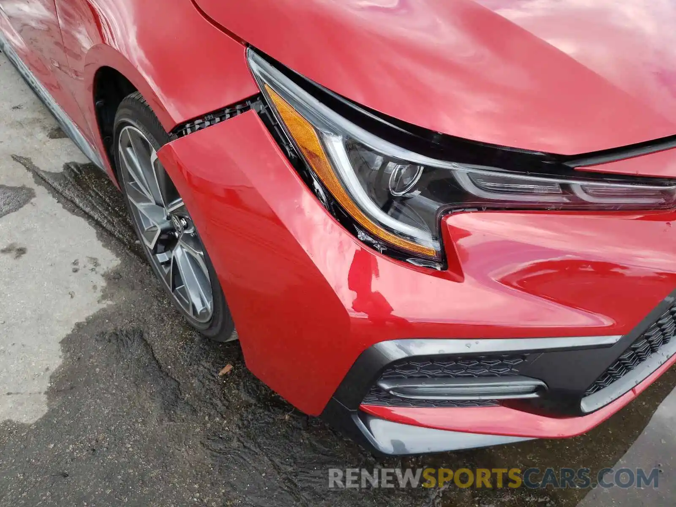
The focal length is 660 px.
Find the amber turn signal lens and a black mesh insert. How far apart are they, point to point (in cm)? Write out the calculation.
Amber turn signal lens: at (328, 175), depth ≈ 106.6 cm
Black mesh insert: at (444, 373), depth ≈ 112.7 cm
Gap in the image plane ≈ 38.3 cm
Depth gap = 112.7 − 106.6 = 6.1 cm
Distance = √(gap in the image plane² + depth gap²) = √(38.3² + 6.1²) = 38.8 cm
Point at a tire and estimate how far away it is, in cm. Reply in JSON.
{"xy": [167, 228], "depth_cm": 161.4}
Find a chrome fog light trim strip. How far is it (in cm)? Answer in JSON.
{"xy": [464, 387], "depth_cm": 113.9}
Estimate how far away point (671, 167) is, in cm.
105.5
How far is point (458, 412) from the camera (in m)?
1.149
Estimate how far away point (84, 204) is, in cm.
203.5
